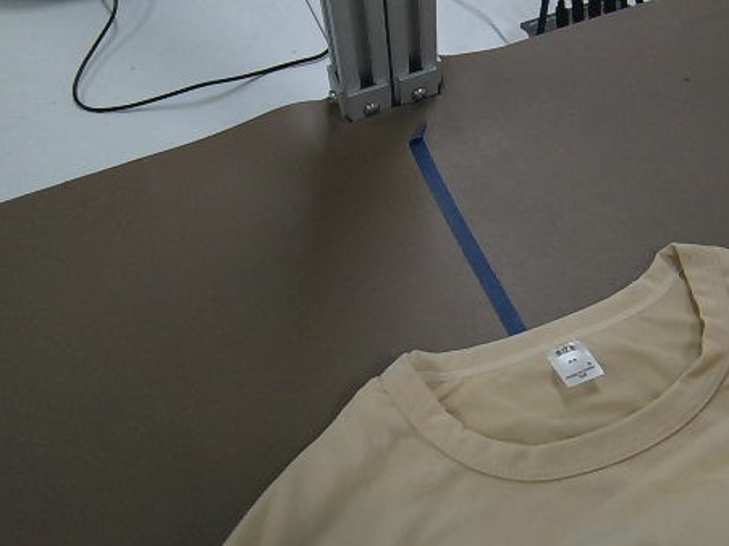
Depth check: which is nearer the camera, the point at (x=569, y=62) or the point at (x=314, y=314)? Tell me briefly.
The closer one is the point at (x=314, y=314).
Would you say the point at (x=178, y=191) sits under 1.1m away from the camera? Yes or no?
Yes.
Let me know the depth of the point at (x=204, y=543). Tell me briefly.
That's 0.347m.
